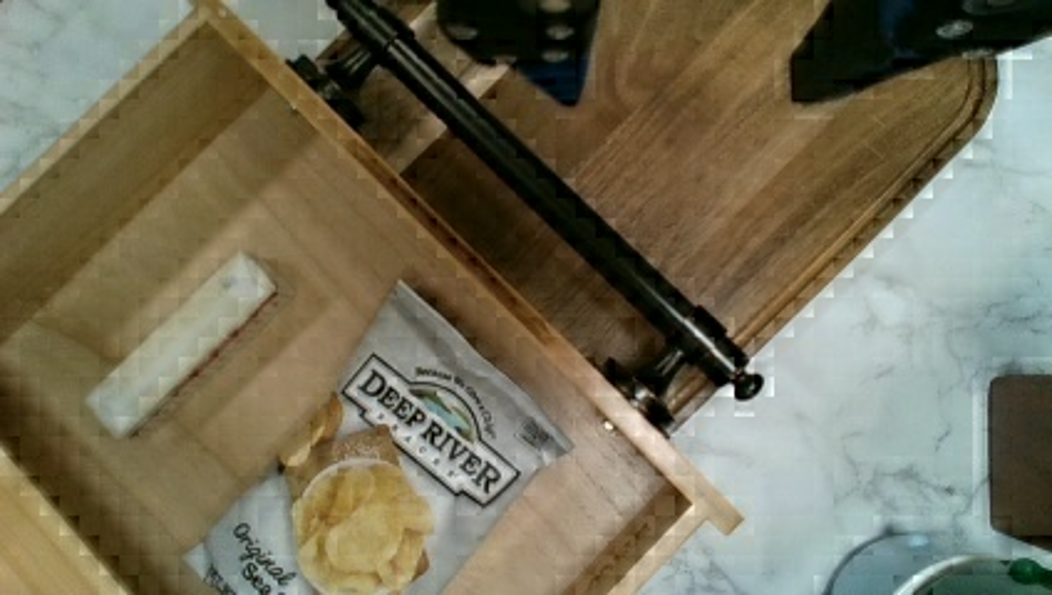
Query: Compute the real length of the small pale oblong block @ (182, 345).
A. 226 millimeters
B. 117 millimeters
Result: B
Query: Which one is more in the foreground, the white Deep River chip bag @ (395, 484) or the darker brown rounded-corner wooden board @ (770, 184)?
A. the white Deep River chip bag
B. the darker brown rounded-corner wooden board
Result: A
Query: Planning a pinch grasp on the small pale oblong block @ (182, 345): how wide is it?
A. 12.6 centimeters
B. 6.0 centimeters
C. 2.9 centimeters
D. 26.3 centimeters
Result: C
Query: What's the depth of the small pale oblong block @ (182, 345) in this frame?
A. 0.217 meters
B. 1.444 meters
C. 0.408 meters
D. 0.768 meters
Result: C
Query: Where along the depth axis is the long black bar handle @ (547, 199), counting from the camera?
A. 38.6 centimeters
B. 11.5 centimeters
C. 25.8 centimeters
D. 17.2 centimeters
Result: A
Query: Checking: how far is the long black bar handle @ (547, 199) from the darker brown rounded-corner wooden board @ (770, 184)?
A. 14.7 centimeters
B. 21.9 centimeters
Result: A
